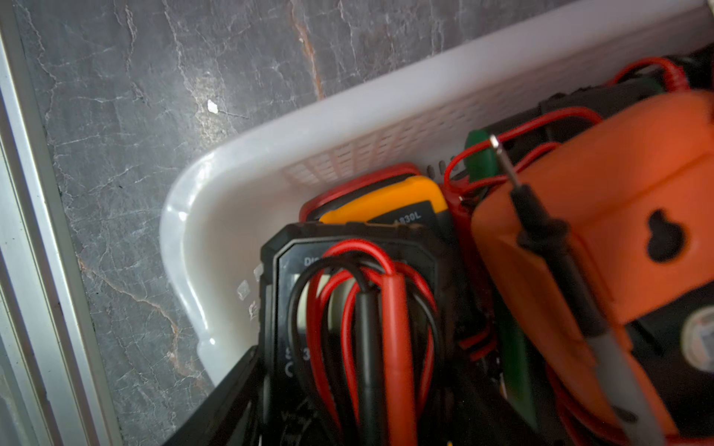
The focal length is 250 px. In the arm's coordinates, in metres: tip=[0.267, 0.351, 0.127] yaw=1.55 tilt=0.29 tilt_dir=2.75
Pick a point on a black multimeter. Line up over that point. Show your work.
Black multimeter: pixel (278, 293)
Going straight down, the gripper lands at: (340, 256)
Gap right in the picture ≈ -0.025 m
Gap up in the picture ≈ 0.031 m (as if seen from straight overhead; perspective puts the point's pixel below the landing spot)
Picture right, in the arm's axes = (cos(yaw), sin(yaw)) = (cos(1.55), sin(1.55)) = (0.021, 1.000)
Picture up, in the arm's axes = (-sin(yaw), cos(yaw)) = (-1.000, 0.021)
Move = gap right * picture right + gap up * picture up = -0.025 * (0.021, 1.000) + 0.031 * (-1.000, 0.021) = (-0.032, -0.024) m
New position = tip + move = (0.267, 0.351) + (-0.032, -0.024) = (0.235, 0.327) m
Distance to move = sqrt((-0.032)^2 + (-0.024)^2) = 0.040 m
Lined up already (within 0.02 m)? 0.040 >= 0.02, so no
